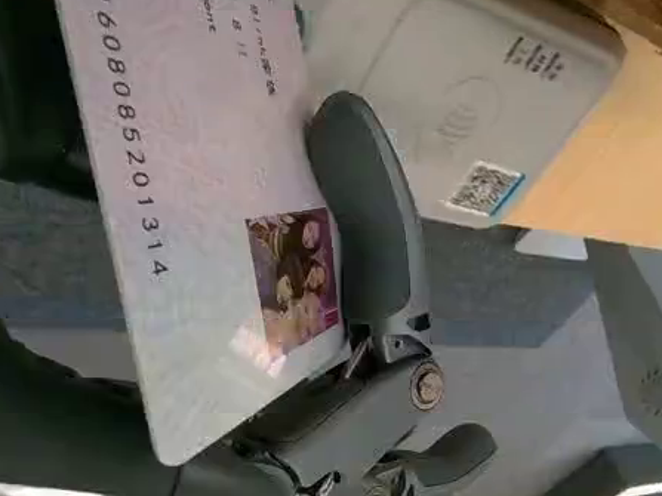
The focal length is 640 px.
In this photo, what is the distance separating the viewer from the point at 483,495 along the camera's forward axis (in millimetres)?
2713

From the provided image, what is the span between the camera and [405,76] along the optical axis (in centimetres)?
19.1

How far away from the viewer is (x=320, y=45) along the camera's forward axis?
18.0cm

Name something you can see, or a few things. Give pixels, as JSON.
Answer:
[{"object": "card", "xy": [200, 184]}, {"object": "sensor", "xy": [467, 79]}]

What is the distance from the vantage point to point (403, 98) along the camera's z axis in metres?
0.196

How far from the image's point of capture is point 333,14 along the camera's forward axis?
0.174 m
